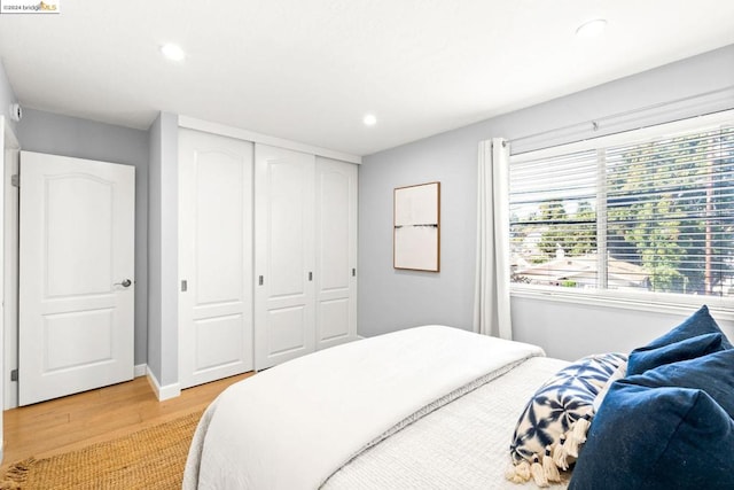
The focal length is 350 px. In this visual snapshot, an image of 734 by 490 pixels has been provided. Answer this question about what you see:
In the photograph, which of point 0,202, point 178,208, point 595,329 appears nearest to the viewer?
point 0,202

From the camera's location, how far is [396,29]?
1829 mm

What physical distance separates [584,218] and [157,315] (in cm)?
357

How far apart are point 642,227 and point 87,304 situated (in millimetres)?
4477

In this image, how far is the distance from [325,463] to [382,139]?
3253 millimetres

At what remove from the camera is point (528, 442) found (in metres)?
1.02

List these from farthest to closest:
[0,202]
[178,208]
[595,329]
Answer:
[178,208]
[595,329]
[0,202]

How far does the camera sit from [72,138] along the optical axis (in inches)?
123

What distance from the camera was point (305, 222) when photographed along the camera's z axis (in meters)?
3.95

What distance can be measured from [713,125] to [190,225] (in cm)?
383

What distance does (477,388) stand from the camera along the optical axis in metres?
1.58

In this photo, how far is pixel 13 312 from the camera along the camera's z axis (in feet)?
9.25

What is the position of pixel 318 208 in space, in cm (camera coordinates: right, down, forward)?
(-57, -43, 408)

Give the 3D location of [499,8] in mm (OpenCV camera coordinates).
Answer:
(637, -1135, 1669)

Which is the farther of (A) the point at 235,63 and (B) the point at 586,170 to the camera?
(B) the point at 586,170

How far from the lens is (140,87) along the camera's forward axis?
2.49 m

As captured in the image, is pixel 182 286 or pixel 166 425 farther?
pixel 182 286

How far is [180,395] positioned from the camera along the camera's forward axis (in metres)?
3.04

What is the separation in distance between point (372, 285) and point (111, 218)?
2772 millimetres

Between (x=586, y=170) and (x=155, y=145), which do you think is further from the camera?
(x=155, y=145)

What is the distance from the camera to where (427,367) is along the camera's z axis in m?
1.68

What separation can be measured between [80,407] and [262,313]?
5.22 feet

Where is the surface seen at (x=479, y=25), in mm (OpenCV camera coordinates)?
(585, -1135, 1799)
